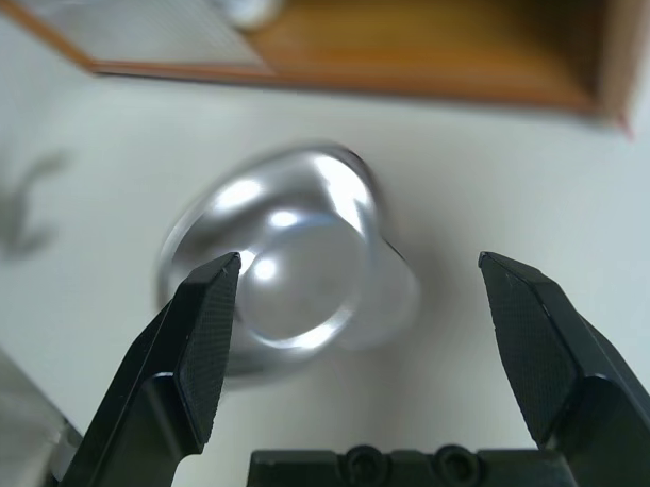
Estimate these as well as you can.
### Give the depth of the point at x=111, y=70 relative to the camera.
Approx. 420 mm

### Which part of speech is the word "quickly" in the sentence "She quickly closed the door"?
The word "quickly" is an adverb in that sentence.

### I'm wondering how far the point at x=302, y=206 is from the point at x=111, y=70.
Approx. 309 mm

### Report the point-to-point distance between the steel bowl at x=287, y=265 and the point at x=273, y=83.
Approx. 145 mm

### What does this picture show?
A blurry view from above shows a shiny metal bowl on a pale surface, with black gripper fingers in the foreground and a brown wooden object along the top.

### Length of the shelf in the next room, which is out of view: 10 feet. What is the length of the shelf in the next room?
The shelf in the next room is 10 feet long.

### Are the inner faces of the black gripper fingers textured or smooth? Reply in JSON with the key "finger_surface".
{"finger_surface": "textured"}

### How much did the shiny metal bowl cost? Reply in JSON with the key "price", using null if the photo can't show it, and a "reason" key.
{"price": null, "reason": "The photo does not show what the bowl cost."}

